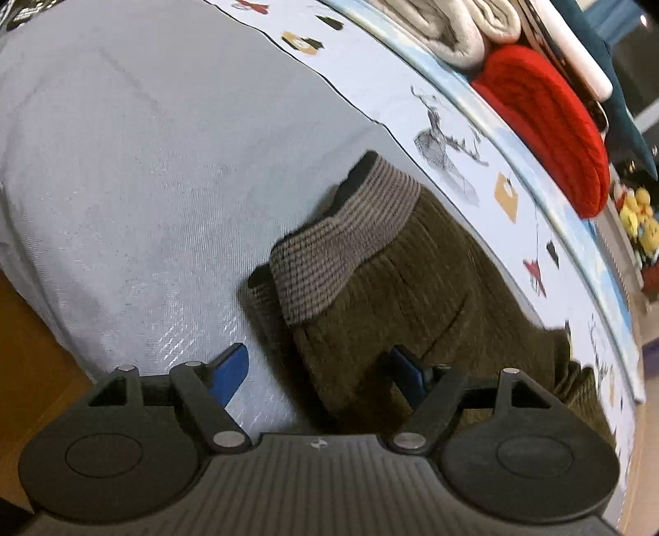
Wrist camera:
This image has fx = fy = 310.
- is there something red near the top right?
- yep, there is
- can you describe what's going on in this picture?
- a gripper with two dark jaws is reaching over a soft surface that's partly plain and partly printed, with a crumpled brown garment lying on it. rolled fabrics and a bright red textile sit near the top right, and some yellow toy-like things are at the right edge.
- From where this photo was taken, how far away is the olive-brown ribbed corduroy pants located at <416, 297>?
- It's about 0.183 m away.
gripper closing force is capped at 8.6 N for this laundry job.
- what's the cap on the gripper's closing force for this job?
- it's capped at 8.6 N.
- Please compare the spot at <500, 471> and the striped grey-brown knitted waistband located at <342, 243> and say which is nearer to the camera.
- The spot at <500, 471> is closest.
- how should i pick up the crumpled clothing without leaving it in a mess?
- pinch a fold of the fabric gently and lift it slowly so it doesn't drag the cover underneath.
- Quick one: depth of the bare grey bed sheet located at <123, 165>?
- The depth is 0.169 m.
